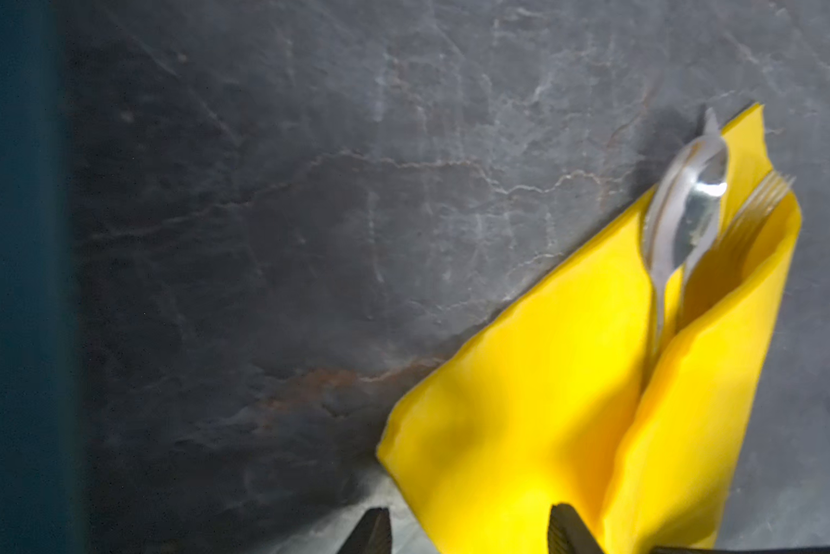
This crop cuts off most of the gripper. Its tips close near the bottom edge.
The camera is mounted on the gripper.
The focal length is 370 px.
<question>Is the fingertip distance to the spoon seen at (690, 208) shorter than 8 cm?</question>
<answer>No</answer>
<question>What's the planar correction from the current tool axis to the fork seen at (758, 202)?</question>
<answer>12.5 cm to the right and 6.1 cm up</answer>
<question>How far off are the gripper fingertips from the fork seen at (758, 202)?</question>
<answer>16.7 cm</answer>
